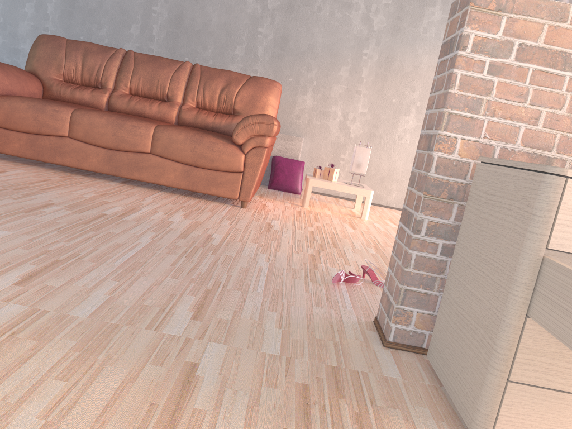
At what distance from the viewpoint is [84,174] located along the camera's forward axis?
3.48 m

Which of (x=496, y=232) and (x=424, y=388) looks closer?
(x=496, y=232)

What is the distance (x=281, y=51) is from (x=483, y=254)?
161 inches

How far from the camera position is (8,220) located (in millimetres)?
2020

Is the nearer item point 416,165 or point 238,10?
point 416,165

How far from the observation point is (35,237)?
6.18 feet

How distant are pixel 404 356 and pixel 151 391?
767 mm

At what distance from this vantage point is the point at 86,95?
12.6 ft

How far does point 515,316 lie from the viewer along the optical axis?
101 centimetres

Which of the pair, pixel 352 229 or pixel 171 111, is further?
pixel 171 111

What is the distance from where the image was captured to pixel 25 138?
333 cm

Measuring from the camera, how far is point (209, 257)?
2070 mm

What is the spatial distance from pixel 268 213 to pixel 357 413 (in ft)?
7.79

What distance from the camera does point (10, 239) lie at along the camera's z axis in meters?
1.80

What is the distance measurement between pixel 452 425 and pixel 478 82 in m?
0.90

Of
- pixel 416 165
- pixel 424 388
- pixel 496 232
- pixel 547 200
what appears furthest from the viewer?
pixel 416 165

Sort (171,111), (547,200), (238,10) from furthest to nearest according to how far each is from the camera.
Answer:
(238,10), (171,111), (547,200)

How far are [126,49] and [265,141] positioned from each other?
245 cm

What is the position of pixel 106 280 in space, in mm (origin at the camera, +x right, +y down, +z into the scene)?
(-576, 211, 1593)

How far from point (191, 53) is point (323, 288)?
3.66 m

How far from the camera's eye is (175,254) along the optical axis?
6.63 ft

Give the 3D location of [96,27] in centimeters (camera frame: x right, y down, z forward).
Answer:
(-186, -184, 488)

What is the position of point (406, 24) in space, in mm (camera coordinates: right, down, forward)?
(1176, -1850, 4818)
